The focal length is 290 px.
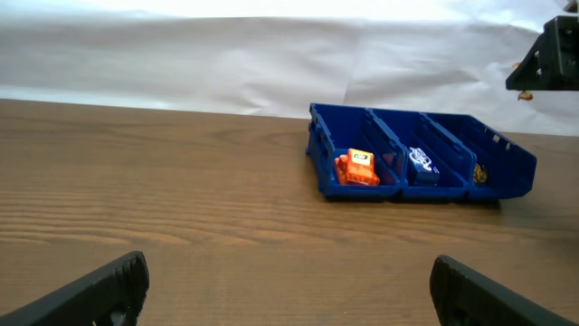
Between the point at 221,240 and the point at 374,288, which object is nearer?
the point at 374,288

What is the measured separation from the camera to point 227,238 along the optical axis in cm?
32.5

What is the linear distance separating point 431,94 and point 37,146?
28.16 inches

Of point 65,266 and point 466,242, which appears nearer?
point 65,266

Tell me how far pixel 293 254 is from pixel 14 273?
0.259 metres

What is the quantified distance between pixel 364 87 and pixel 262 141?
24.3 centimetres

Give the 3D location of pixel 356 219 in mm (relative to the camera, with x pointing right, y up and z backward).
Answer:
(94, -71, -375)

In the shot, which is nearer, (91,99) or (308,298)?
(308,298)

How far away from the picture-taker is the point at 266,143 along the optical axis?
52.2 cm

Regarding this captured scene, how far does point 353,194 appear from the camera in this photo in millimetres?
386

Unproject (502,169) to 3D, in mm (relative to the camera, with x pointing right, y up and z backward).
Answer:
(334, -9, -442)

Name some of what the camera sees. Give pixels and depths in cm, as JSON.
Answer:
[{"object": "white backdrop", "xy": [226, 62], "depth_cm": 54.9}]

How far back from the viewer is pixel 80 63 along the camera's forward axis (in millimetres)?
530

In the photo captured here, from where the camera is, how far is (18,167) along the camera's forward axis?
1.271ft

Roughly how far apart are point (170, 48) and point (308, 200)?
14.77 inches

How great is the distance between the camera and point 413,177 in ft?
1.308

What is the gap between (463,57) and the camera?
580mm

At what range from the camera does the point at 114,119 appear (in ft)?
1.743
